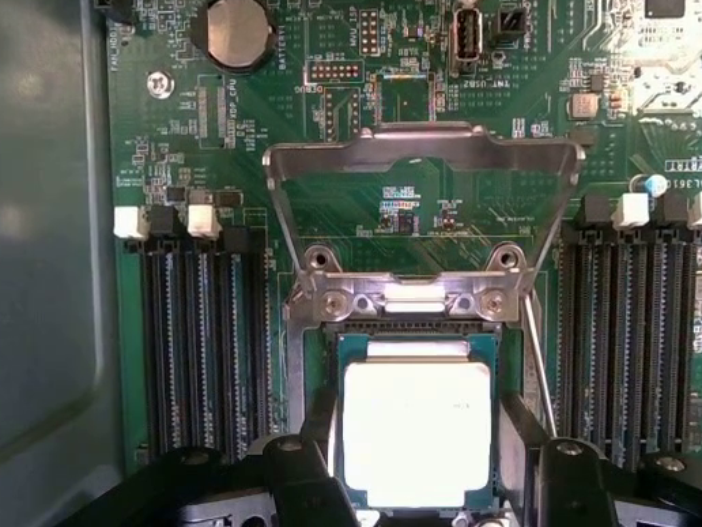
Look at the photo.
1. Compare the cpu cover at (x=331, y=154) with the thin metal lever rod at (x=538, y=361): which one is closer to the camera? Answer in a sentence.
Looking at the cpu cover at (x=331, y=154) and the thin metal lever rod at (x=538, y=361), what sits nearer the lens is the cpu cover.
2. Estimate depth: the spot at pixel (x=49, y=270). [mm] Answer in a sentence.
Relative to the camera, the spot at pixel (x=49, y=270) sits at a depth of 139 millimeters.
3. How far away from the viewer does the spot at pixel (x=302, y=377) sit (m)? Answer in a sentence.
The spot at pixel (x=302, y=377) appears at a camera distance of 0.161 meters.
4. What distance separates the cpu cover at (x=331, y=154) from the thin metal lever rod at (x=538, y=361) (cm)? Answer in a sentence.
The distance separating the cpu cover at (x=331, y=154) and the thin metal lever rod at (x=538, y=361) is roughly 9.3 centimeters.
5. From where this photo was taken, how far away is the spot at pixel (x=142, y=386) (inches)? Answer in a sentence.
From where the picture was taken, the spot at pixel (x=142, y=386) is about 6.5 inches away.
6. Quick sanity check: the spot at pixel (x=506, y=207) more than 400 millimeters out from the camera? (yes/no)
No.
